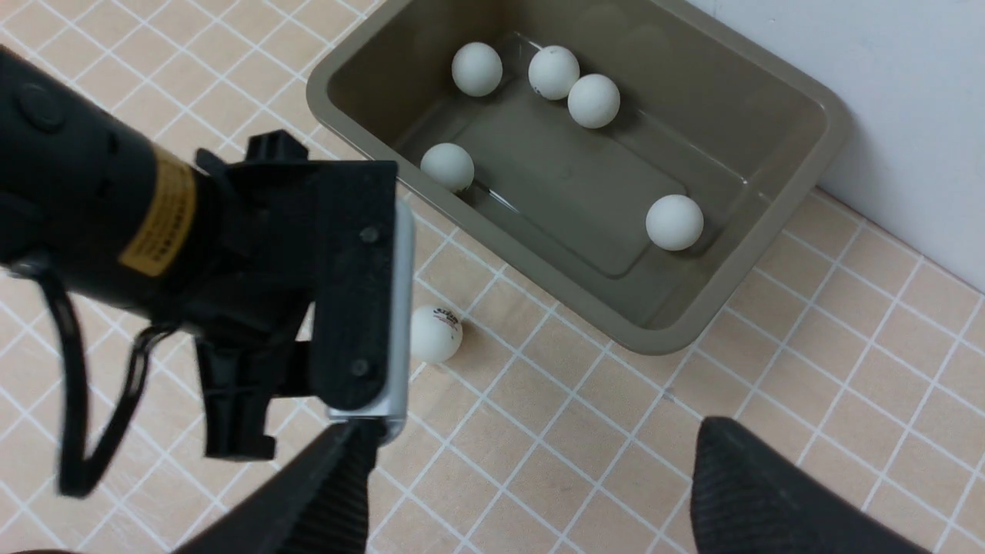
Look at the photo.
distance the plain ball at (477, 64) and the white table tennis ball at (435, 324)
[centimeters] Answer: ~21.9 centimeters
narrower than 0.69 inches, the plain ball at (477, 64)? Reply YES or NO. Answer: NO
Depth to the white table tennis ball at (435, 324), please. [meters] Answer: ~0.459 meters
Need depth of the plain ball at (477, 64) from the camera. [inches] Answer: ~21.5 inches
